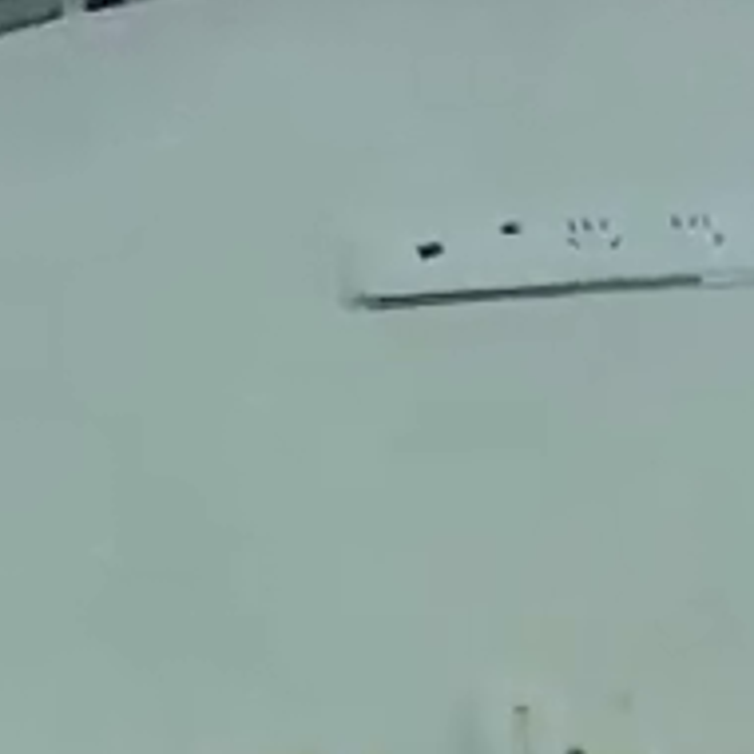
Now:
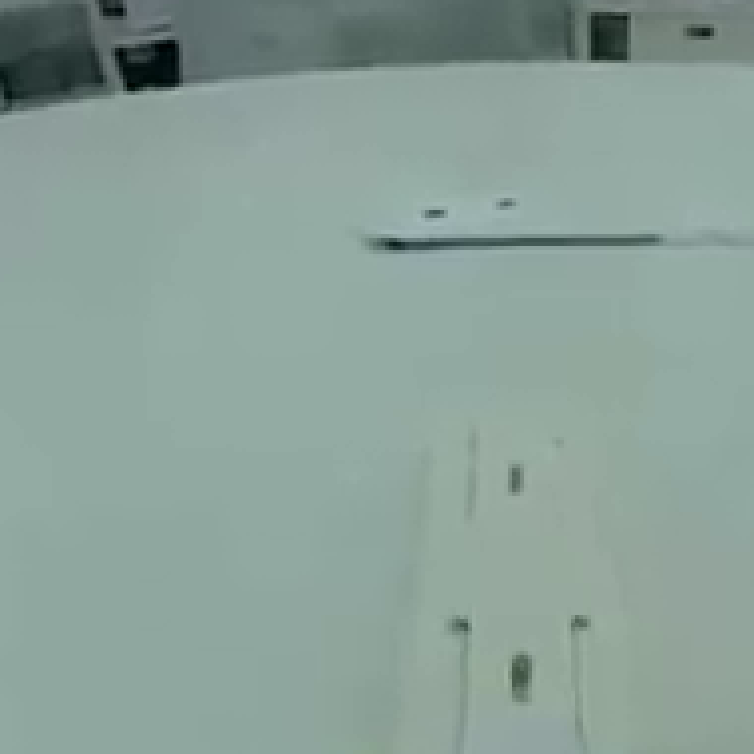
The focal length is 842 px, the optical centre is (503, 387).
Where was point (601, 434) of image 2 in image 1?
[668, 669]
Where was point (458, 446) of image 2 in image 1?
[506, 700]
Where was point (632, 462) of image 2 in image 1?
[706, 716]
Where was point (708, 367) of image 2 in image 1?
out of view
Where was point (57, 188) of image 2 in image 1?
out of view
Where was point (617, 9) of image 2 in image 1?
out of view
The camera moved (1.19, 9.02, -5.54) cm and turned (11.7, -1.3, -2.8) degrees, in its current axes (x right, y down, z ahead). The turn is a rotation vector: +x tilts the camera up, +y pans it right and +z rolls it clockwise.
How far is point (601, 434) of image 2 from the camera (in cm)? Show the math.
Match in image 1: (668, 669)
Lens distortion: too large to triangulate
Estimated depth ≈ 22.1 cm
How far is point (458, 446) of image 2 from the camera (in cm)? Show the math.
Match in image 1: (506, 700)
Lens distortion: too large to triangulate
Estimated depth ≈ 21.8 cm
